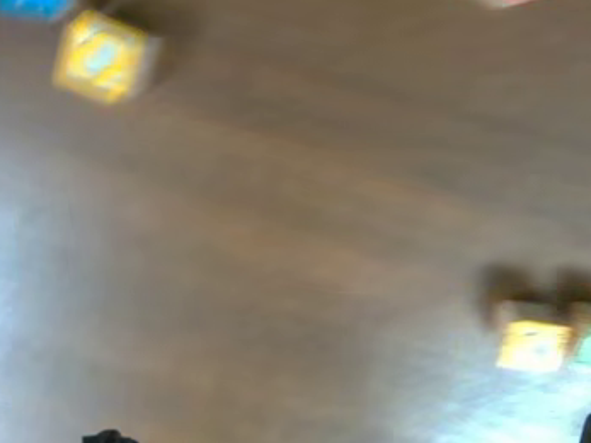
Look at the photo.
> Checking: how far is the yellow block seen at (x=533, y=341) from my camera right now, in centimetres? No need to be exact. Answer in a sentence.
Seen from the camera, the yellow block seen at (x=533, y=341) lies at a depth of 32 cm.
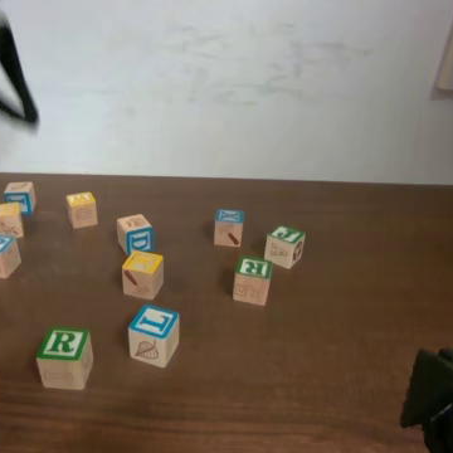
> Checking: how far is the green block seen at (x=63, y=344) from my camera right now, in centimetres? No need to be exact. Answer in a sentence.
Seen from the camera, the green block seen at (x=63, y=344) lies at a depth of 29 cm.
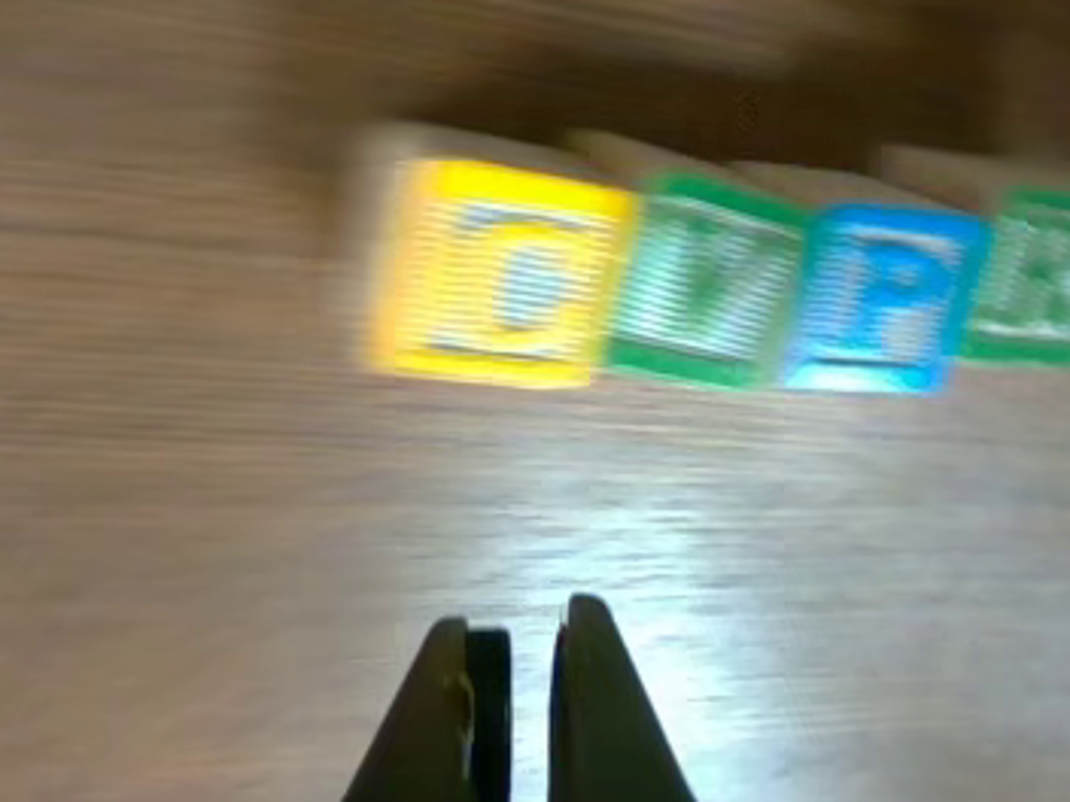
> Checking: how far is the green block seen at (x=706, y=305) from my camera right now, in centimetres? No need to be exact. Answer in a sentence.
Seen from the camera, the green block seen at (x=706, y=305) lies at a depth of 14 cm.
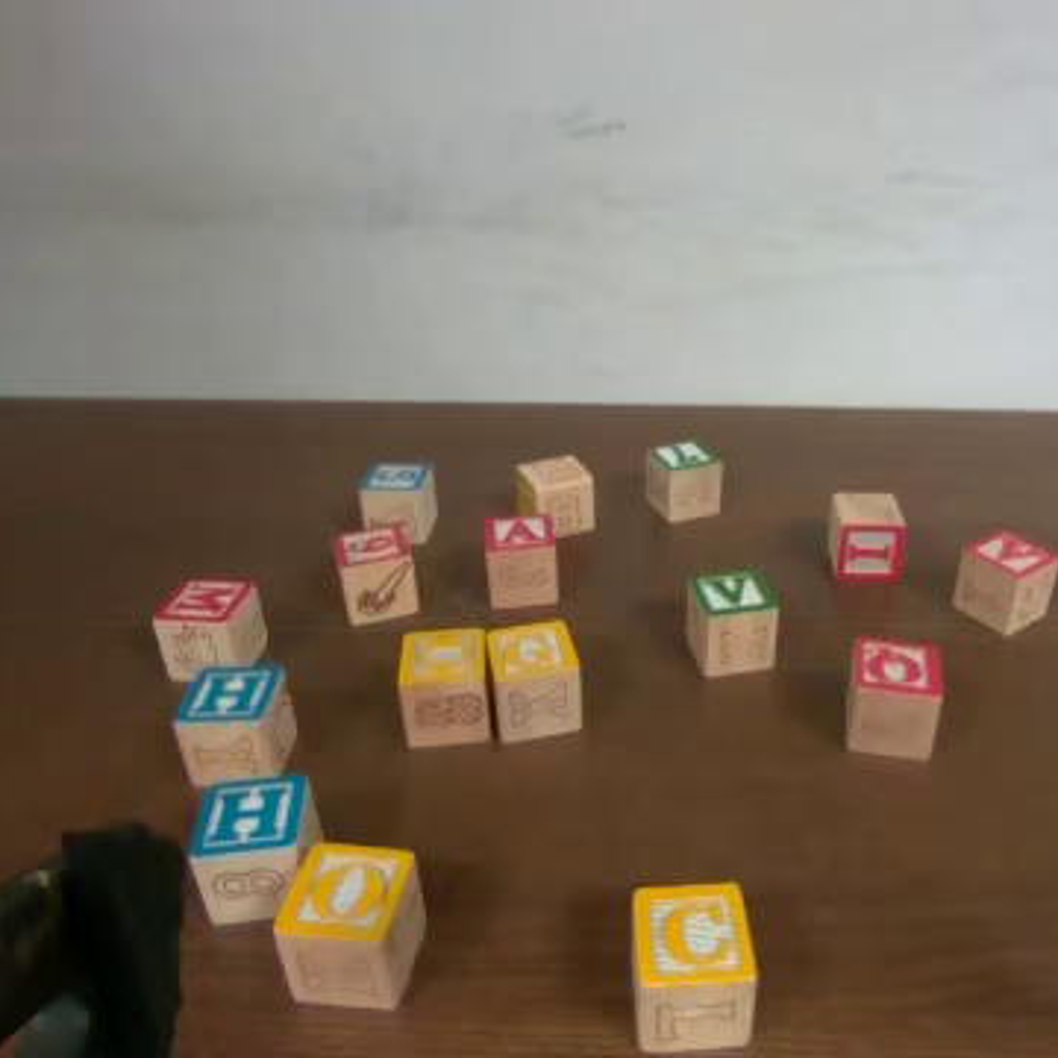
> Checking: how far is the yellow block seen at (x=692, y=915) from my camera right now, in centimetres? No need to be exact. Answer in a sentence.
Seen from the camera, the yellow block seen at (x=692, y=915) lies at a depth of 25 cm.
